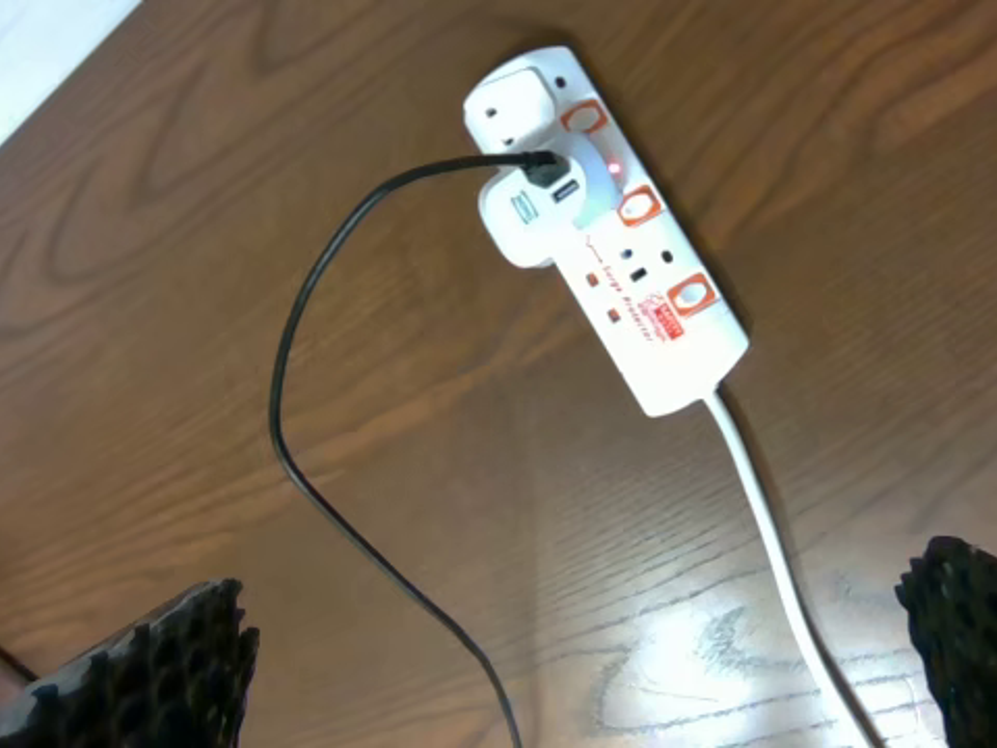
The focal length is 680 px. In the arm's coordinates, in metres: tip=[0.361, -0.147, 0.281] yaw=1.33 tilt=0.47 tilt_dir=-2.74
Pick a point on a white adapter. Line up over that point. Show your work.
White adapter: at (578, 217)
Where the gripper would land: (705, 407)
Offset right in the picture ≈ -0.060 m
Offset up in the picture ≈ 0.097 m
Picture right, in the arm's axes = (cos(yaw), sin(yaw)) = (cos(1.33), sin(1.33)) = (0.238, 0.971)
Picture up, in the arm's axes = (-sin(yaw), cos(yaw)) = (-0.971, 0.238)
Move = offset right * picture right + offset up * picture up = -0.060 * (0.238, 0.971) + 0.097 * (-0.971, 0.238) = (-0.108, -0.035) m
Target = tip + move = (0.361, -0.147) + (-0.108, -0.035) = (0.253, -0.182) m
Distance to move = sqrt((-0.108)^2 + (-0.035)^2) = 0.114 m
Lined up before the move (within 0.02 m)? 0.114 >= 0.02, so no
